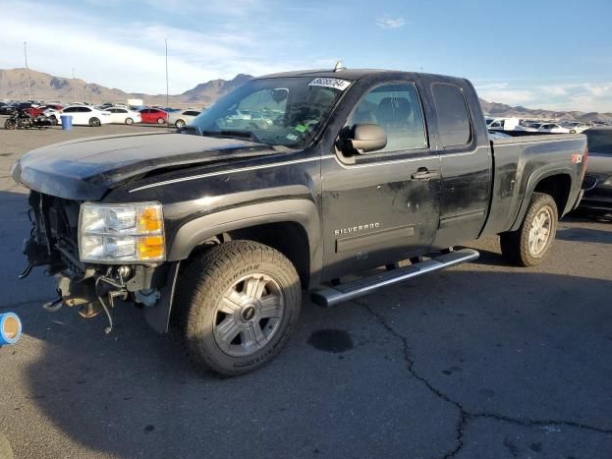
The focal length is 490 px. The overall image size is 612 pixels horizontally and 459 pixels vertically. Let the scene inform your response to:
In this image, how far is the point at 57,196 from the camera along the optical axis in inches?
109

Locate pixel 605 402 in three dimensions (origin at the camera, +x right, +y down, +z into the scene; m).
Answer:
(1.85, 1.07, 3.00)

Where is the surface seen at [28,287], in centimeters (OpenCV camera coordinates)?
(-258, 54, 453)

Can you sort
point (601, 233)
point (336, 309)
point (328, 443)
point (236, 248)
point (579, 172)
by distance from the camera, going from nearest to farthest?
point (328, 443), point (236, 248), point (336, 309), point (579, 172), point (601, 233)

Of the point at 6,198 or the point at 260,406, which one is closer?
the point at 260,406

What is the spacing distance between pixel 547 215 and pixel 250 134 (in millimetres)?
3697

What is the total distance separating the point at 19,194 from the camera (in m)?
9.00

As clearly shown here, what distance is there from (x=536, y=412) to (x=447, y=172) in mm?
1932

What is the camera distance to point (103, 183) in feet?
8.47

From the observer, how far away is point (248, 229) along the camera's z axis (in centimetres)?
330

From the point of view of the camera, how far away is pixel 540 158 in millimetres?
4943

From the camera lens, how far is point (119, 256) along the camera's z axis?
2605 millimetres

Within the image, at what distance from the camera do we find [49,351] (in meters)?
3.44

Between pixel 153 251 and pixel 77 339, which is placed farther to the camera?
pixel 77 339

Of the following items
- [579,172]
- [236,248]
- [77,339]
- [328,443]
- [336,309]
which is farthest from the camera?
[579,172]

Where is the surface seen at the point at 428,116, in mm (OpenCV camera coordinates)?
(1016, -935, 4020)

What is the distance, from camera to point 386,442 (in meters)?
2.58

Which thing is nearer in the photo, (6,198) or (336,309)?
(336,309)

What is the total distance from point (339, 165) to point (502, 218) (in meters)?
2.24

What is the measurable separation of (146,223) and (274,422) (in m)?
1.31

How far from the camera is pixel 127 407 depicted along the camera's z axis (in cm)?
283

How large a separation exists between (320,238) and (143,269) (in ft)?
3.85

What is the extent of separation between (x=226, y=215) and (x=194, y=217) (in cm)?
19
